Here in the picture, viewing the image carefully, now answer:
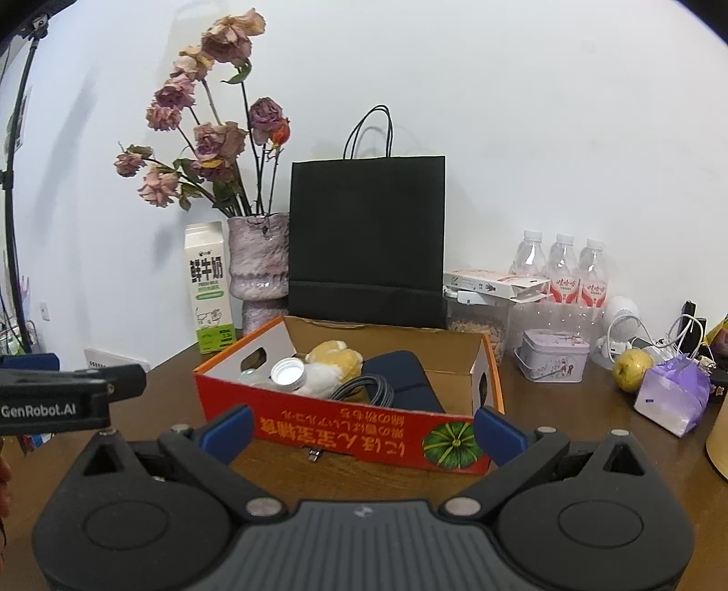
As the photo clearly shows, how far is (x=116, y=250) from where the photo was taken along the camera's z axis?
2.570 ft

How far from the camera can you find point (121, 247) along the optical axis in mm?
773

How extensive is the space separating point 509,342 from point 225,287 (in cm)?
50.7

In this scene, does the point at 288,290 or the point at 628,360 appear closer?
the point at 628,360

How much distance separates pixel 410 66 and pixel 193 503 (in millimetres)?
686

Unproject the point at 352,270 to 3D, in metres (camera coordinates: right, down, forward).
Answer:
(-0.019, -0.090, 0.524)

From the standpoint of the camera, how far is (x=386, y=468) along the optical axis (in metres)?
0.314

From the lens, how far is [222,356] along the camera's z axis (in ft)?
1.308

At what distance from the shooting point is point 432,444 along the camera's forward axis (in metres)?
0.294

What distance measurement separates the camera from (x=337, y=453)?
13.18 inches

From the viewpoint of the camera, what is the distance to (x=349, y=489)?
0.287 m

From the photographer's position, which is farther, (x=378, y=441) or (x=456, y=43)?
(x=456, y=43)

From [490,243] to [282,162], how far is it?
1.410 feet

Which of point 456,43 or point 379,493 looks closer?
point 379,493

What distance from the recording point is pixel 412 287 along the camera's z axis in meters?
0.502

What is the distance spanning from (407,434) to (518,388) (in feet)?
0.812

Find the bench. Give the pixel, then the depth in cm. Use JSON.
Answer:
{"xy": [569, 418], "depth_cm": 37.3}

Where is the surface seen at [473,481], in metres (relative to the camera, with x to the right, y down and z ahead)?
(0.105, 0.147, 0.290)
